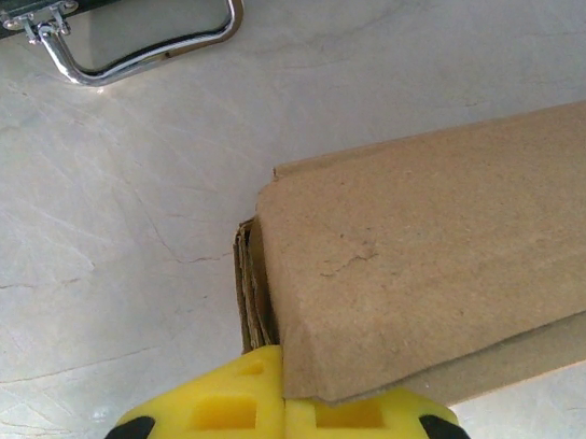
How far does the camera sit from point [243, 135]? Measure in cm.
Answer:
Maybe 24.7 cm.
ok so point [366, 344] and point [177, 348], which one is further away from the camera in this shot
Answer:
Looks like point [177, 348].
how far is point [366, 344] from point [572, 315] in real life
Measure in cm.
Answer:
Best guess: 3.4 cm.
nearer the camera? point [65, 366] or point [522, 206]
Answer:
That would be point [522, 206].
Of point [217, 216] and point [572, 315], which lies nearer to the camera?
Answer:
point [572, 315]
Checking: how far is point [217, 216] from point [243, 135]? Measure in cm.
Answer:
Just about 5.0 cm.
